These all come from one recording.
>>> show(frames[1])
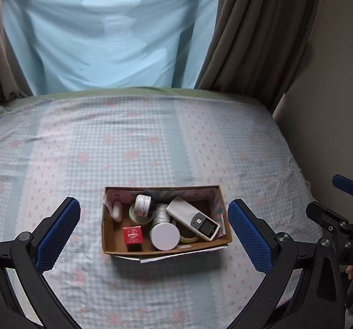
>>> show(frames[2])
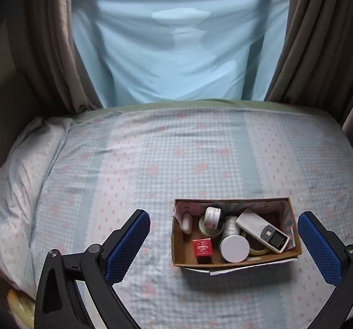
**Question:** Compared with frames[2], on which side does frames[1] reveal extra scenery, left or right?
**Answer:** Right.

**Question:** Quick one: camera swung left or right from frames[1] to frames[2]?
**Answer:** Left.

